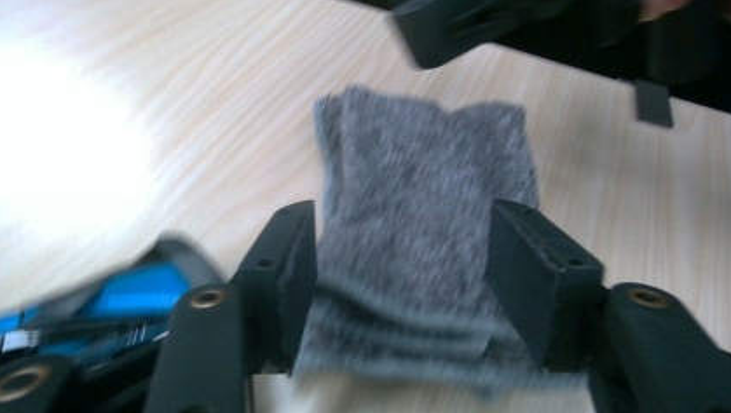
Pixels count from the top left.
Need depth of the cloth at (416, 213) from the camera. (Unit: cm) No need to be exact.
17cm

How far does point (342, 253) lie from the point of view of this shot? (Unit: cm) No need to be exact.
15cm

Estimate the distance from the camera to point (690, 143). (Unit: cm) No need to be exact.
23cm

